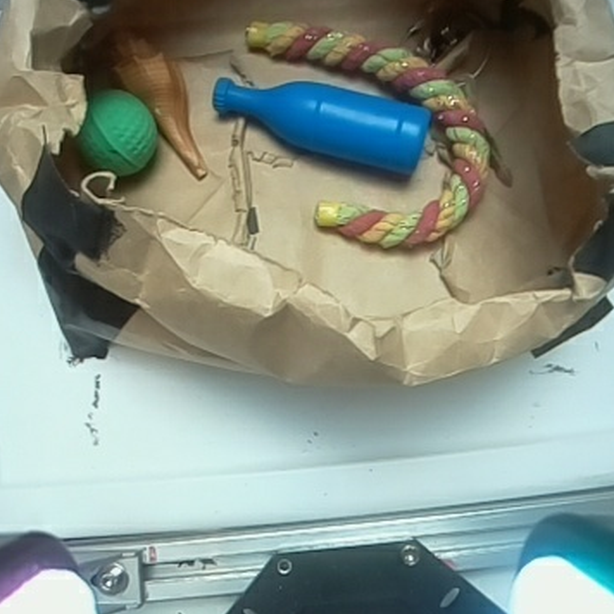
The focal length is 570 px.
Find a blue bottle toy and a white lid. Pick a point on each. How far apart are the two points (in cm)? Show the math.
Blue bottle toy: at (323, 123), depth ~ 28.9 cm
White lid: at (332, 445), depth ~ 29.4 cm
Offset in the image plane ~ 16.6 cm
Depth offset = 29.4 - 28.9 = 0.5 cm
Straight-line distance = sqrt(offset in the image plane**2 + depth offset**2) = sqrt(16.6**2 + 0.5**2) = 16.6 cm
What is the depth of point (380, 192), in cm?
30.5
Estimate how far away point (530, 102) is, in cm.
29.6
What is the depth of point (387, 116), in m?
0.283
